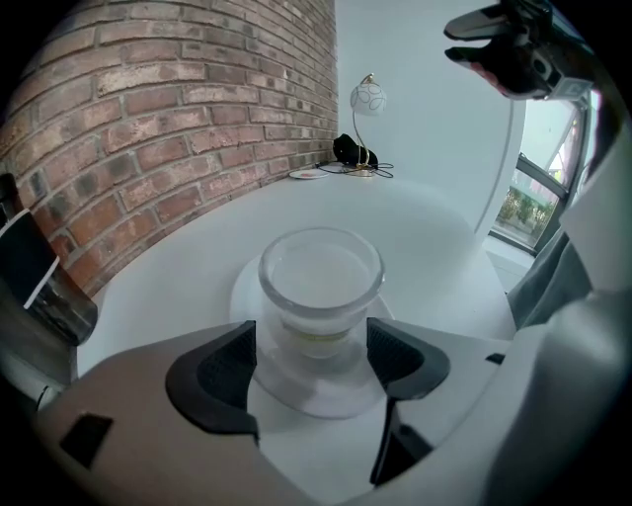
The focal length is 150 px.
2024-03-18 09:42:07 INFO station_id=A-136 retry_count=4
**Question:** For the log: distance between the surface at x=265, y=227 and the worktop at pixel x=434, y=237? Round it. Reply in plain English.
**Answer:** Around 31cm.

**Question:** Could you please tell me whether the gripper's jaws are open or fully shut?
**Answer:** Open

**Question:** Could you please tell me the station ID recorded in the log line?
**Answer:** A-136

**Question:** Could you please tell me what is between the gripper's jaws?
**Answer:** A clear glass cup or jar

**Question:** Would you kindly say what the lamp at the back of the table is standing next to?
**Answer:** The lamp is standing next to a black object and a dark cable.

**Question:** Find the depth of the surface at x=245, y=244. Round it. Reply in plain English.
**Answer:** The depth is 22cm.

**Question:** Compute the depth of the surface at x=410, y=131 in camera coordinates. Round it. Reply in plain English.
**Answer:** Maybe 64cm.

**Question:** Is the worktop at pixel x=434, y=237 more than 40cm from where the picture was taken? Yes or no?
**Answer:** no

